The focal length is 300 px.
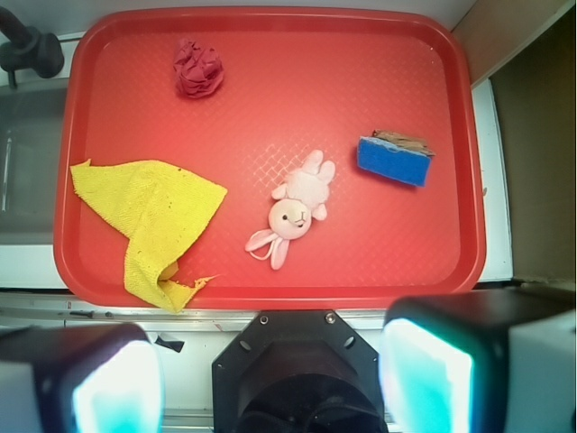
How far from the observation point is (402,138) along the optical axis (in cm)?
28.9

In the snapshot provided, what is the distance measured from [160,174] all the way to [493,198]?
34.1cm

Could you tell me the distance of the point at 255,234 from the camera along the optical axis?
11.07 inches

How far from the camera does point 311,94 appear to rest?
0.304m

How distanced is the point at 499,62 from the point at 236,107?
26.7 centimetres

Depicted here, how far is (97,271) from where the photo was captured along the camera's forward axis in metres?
0.282

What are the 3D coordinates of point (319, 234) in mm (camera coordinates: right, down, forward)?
(44, 13, 290)

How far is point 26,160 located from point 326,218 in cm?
32.1

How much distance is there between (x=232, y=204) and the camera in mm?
290

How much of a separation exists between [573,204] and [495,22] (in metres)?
0.191

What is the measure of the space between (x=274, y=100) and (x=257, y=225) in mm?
130

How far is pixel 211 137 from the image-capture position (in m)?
0.297

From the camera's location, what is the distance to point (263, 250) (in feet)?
0.931

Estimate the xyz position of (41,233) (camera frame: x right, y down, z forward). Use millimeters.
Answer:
(-239, 13, 290)

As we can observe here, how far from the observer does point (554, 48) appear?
0.233m

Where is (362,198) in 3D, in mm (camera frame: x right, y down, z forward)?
(88, -23, 295)

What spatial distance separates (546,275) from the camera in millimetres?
262

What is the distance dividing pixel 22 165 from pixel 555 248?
54.0 cm
